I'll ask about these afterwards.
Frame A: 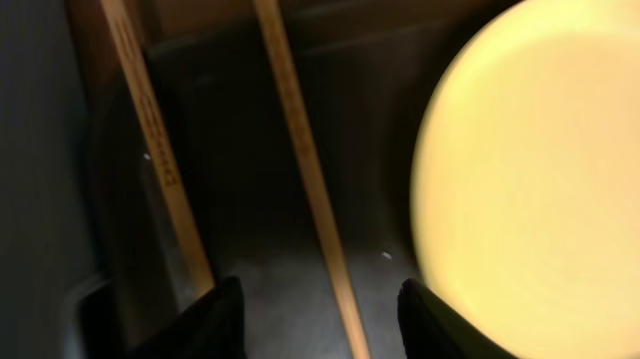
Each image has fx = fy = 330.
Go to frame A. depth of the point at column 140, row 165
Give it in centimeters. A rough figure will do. Roughly 13 centimeters.
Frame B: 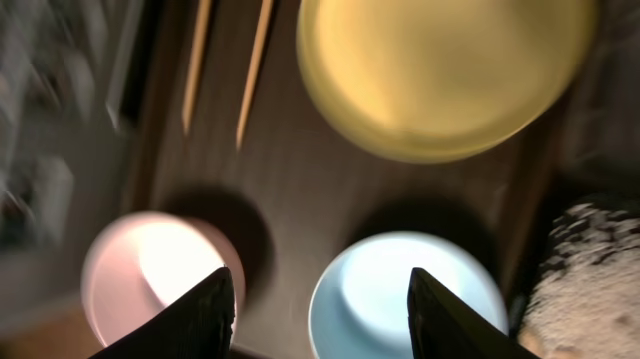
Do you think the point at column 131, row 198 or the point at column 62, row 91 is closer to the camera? The point at column 62, row 91.
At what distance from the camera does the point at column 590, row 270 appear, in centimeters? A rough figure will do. Roughly 23 centimeters.
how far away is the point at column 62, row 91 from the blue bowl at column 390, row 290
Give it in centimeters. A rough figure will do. Roughly 26 centimeters.
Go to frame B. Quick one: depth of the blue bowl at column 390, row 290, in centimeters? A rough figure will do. Roughly 25 centimeters.
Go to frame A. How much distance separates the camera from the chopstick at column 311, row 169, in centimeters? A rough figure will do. Roughly 14 centimeters.
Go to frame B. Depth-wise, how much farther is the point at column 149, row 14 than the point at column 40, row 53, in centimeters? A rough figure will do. Roughly 6 centimeters.
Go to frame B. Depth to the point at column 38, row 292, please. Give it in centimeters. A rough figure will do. Roughly 23 centimeters.
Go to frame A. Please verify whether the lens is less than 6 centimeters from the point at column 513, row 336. No.
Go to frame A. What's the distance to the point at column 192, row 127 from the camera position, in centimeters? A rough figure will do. Roughly 13 centimeters.
